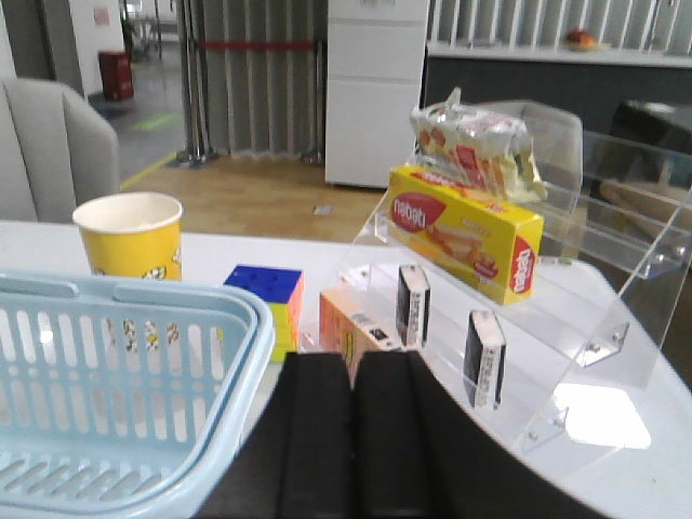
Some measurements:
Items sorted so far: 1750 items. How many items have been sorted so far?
So far, 1750 items have been sorted.
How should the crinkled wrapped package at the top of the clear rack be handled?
It should be grasped gently, with light pressure, so that the wrapper and its contents are not crushed.
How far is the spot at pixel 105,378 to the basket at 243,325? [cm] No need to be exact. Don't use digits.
fifteen centimetres
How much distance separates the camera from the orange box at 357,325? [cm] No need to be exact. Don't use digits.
fifty-eight centimetres
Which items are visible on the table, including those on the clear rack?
A basket, a paper cup or tub, several small boxes, a clear rack, a Nabati box and a crinkled wrapped package
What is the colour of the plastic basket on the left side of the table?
Light blue
